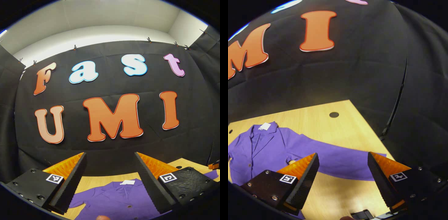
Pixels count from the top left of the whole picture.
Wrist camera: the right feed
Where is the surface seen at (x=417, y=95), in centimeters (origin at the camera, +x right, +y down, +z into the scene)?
(50.3, -11.2, 46.5)

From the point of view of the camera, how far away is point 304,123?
1.556 feet

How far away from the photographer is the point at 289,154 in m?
0.305

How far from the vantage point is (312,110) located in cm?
57.6

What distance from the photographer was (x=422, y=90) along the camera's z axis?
413mm

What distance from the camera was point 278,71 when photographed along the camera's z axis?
378 millimetres

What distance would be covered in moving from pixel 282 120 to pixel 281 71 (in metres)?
0.307

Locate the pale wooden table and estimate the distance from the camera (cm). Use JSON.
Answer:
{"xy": [327, 128], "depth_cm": 43.7}

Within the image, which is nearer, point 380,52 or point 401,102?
point 380,52

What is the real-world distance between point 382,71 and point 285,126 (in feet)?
2.120

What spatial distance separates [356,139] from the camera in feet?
1.220

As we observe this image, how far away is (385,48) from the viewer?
390 millimetres

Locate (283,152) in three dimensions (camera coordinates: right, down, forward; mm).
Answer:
(-215, 187, 307)

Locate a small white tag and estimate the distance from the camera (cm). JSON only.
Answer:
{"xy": [265, 126], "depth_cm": 43.4}

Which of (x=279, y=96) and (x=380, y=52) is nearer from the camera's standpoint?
(x=380, y=52)

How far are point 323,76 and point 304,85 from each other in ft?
0.364

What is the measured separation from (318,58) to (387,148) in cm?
110.0

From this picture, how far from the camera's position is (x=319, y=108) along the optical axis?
0.594m

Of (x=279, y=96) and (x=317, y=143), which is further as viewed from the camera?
(x=279, y=96)
